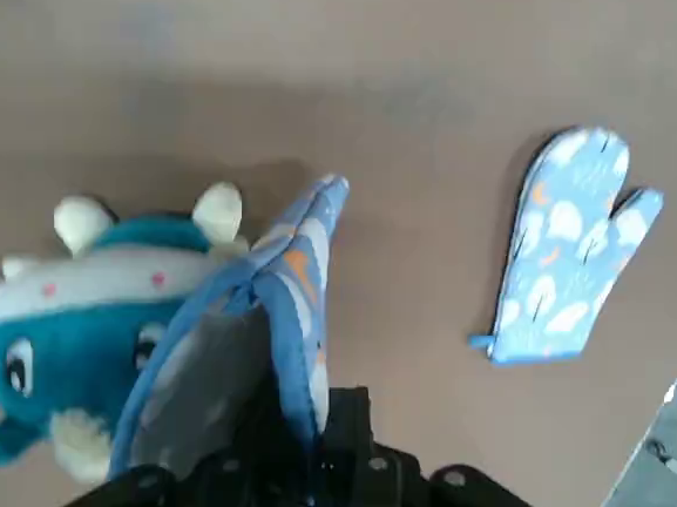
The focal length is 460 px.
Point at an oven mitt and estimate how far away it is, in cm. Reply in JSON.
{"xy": [573, 244], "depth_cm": 45.9}
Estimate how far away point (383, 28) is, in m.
0.34
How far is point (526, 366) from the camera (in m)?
0.55
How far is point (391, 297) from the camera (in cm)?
45.7
